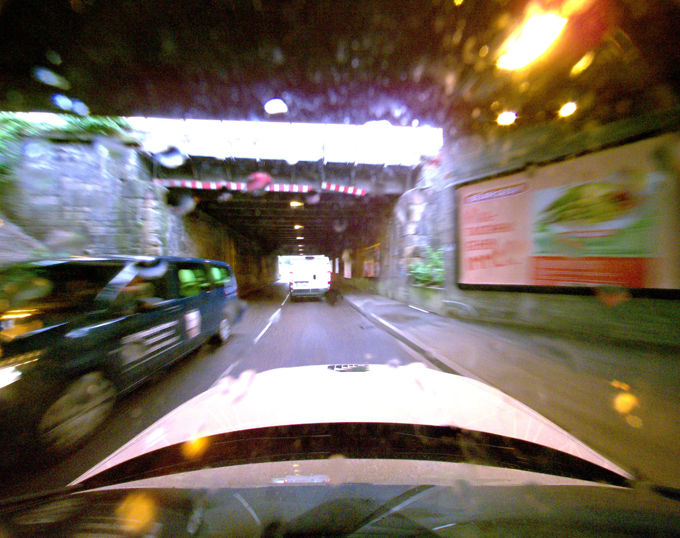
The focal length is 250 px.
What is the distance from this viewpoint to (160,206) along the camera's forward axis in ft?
28.5

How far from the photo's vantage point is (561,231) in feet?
17.4

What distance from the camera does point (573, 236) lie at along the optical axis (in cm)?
516

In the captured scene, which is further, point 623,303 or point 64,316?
point 623,303

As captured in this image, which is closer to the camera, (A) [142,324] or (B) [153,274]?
(A) [142,324]

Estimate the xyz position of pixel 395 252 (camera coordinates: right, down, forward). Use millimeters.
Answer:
(2212, -641, 11160)

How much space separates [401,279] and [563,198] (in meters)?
5.90

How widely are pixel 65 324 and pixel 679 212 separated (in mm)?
8339

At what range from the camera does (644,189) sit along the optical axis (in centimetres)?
444

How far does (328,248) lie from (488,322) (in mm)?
28896

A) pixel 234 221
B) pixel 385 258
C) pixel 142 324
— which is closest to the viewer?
pixel 142 324

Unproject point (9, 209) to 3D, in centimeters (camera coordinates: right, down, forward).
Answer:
(-1031, -177, 782)

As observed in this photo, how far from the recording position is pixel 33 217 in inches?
312

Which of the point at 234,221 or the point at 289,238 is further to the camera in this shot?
the point at 289,238

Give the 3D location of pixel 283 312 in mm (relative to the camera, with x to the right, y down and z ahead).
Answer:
(-2330, 1693, 9756)

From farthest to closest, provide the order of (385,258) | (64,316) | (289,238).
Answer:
1. (289,238)
2. (385,258)
3. (64,316)

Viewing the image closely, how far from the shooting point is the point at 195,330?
4199 mm

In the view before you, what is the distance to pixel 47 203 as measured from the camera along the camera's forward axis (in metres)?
7.98

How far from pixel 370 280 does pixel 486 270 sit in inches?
363

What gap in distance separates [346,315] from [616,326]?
6.54 metres

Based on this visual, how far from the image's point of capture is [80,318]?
7.92 ft

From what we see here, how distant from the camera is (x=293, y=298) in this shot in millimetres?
12132

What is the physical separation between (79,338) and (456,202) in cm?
739
